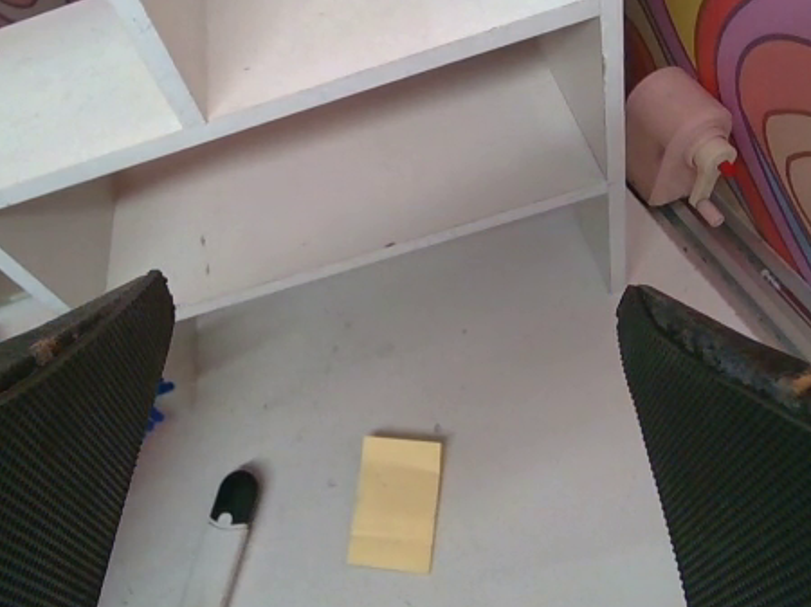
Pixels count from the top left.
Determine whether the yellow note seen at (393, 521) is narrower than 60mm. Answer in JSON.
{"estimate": true}
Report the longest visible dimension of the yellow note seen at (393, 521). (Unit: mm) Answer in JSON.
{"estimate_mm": 74}
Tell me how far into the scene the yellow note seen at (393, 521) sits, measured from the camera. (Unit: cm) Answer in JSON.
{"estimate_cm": 43.4}
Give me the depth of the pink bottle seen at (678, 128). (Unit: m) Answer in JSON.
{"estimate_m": 0.486}
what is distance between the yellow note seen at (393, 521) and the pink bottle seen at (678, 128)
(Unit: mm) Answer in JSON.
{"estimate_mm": 317}
